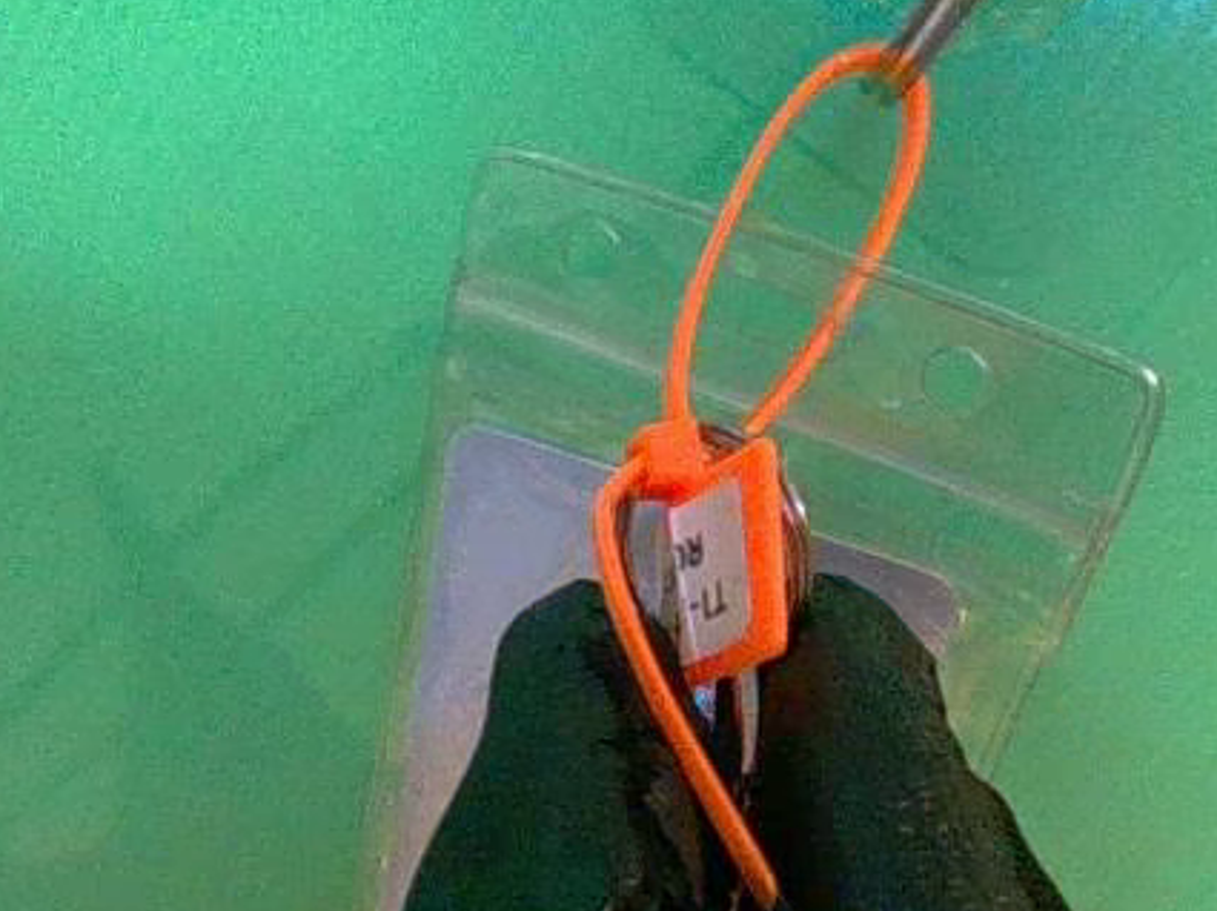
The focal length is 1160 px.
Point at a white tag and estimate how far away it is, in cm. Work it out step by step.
Pixel: (702, 528)
Opposite edges: (703, 496), (717, 653)
Size in the image = √((717 - 703)² + (653 - 496)²) = 158 px
True size ≈ 1.2 cm
Depth = focal length × true size / size in the image = 1160 × 1.2 / 158 = 8.8 cm
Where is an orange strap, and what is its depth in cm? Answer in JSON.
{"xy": [665, 465], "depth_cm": 9.1}
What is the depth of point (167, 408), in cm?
13.3
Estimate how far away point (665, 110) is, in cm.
11.8
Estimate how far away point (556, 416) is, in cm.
12.7
